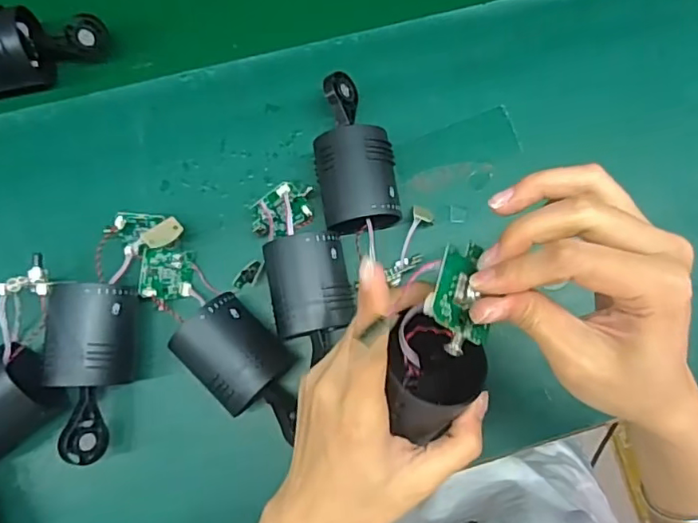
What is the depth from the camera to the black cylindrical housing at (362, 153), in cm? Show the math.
Edges: (337, 72), (360, 231)
Physical size across the view: about 11.7 cm
Size in pixels = sqrt((360 - 337)^2 + (231 - 72)^2) = 161 px
Focal length: about 570 px
Distance from the camera = focal length * physical size / size in pixels = 570 * 11.7 / 161 = 41.4 cm
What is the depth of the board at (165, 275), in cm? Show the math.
Edges: (138, 275), (193, 275)
Physical size across the view: about 3.9 cm
Size in pixels = 193 - 138 = 55 px
Distance from the camera = focal length * physical size / size in pixels = 570 * 3.9 / 55 = 40.4 cm
